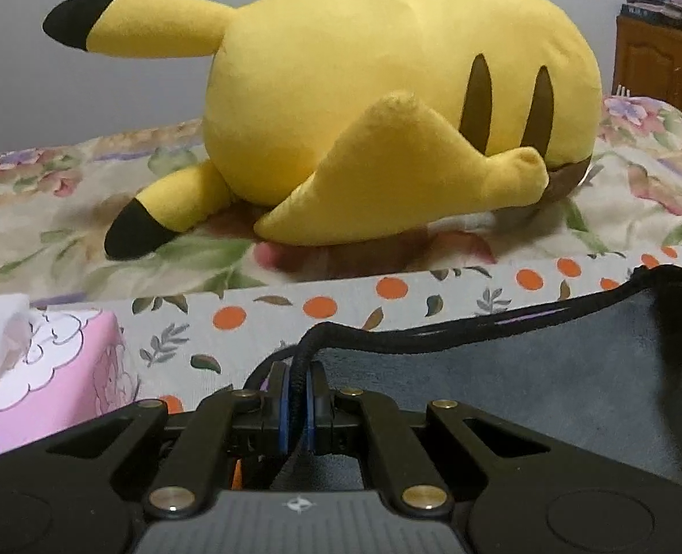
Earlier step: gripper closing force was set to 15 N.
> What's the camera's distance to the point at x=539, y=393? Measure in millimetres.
194 mm
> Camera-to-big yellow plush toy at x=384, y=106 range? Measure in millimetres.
224 mm
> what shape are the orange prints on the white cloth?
They're roughly round.
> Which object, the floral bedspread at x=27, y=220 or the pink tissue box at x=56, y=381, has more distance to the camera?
the floral bedspread
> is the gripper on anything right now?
Yes, its jaws look closed on the black edging of the grey fabric item.
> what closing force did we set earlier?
15 N
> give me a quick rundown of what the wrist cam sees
A big yellow plush toy with black-tipped ears is lying on its side on a floral bedspread. In front of it are a white cloth with a fruit and leaf print, a pink box on the left, and a grey fabric item with black edging. The black gripper is at the bottom of the view.
